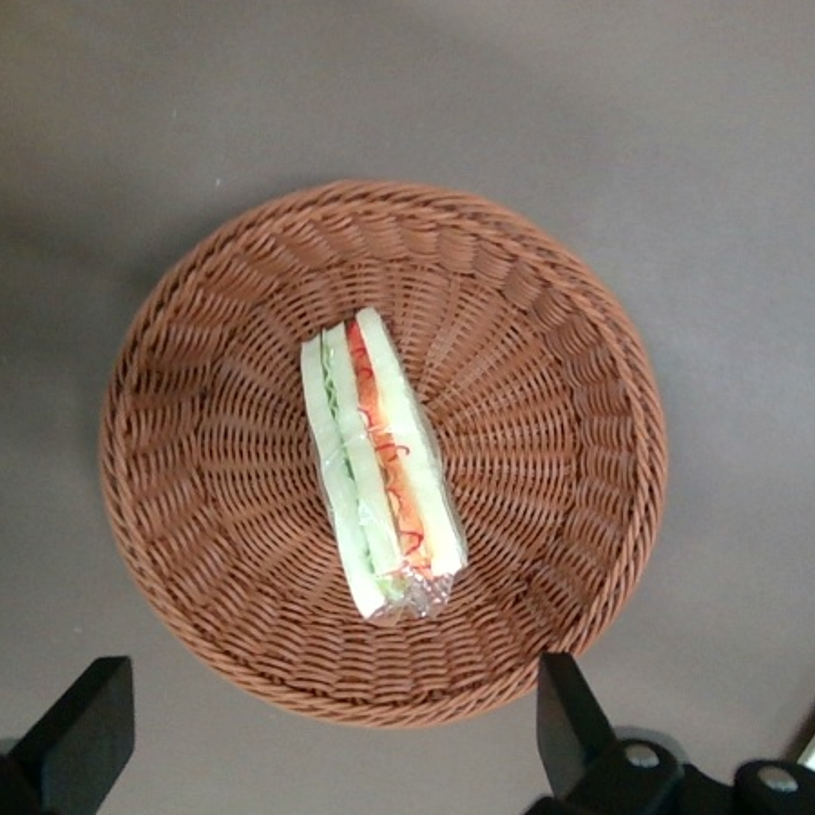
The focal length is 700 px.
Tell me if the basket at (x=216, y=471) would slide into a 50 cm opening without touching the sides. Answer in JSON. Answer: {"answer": true}
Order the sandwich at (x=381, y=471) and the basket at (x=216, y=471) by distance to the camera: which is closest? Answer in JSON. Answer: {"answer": "sandwich"}
